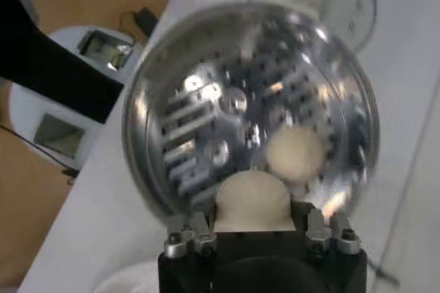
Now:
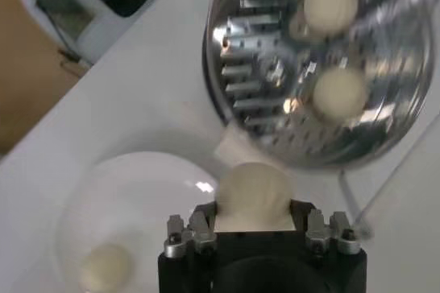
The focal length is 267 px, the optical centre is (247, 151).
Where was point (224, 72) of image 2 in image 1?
[170, 176]
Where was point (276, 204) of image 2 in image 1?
moved
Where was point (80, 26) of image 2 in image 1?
[74, 145]
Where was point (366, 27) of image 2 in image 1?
[298, 74]
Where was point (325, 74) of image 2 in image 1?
[275, 136]
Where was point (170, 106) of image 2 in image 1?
[149, 209]
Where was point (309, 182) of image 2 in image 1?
hidden
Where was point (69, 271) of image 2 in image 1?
out of view
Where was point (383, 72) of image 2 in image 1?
[334, 109]
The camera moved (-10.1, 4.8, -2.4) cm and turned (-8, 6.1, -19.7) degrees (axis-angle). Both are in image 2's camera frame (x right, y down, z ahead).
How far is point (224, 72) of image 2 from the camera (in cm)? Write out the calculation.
Same point in image 1: (170, 176)
Lens distortion: small
With the camera's turn undone = (170, 176) rotated by (8, -6.1, 19.7) degrees = (141, 106)
Shift in x = 141 - 224 = -83 px
Pixels from centre = 141 - 247 = -106 px
Depth = (focal length * move right - pixels from centre * move ahead) / shift = (267 * (-10.1) - (-106) * (-2.4)) / (-83) = (-2696.7 - 254.4) / (-83) = -2951.1 / (-83) = 35.6 cm
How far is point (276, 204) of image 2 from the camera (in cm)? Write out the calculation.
Same point in image 1: it moved, so can't triangulate
Depth by eye: about 23.1 cm
